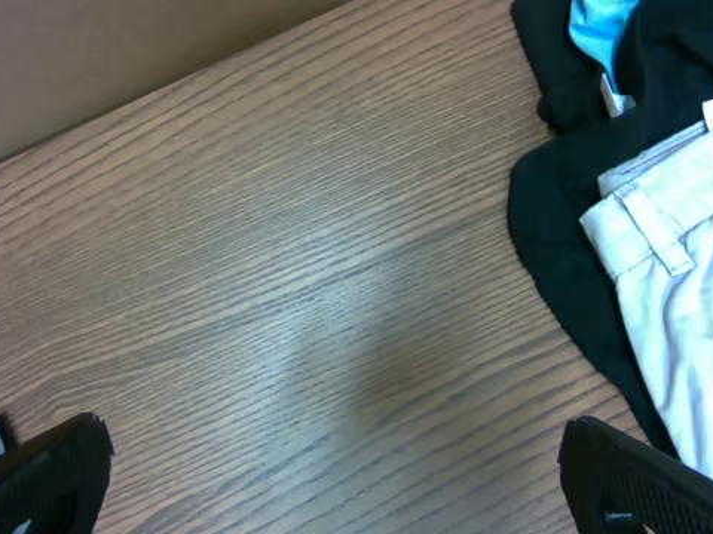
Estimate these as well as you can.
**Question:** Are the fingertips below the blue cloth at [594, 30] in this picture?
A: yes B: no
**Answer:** A

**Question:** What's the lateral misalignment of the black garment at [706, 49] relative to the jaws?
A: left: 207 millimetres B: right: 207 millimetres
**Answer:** B

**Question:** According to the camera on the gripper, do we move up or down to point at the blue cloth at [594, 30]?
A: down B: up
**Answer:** B

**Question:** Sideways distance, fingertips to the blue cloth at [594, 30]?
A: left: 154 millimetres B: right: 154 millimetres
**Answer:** B

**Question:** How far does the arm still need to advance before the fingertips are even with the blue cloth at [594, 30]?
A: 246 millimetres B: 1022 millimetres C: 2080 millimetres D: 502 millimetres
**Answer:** A

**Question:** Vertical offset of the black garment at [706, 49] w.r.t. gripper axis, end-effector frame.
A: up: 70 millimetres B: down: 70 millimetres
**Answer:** A

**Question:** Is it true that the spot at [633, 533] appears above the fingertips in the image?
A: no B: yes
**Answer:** A

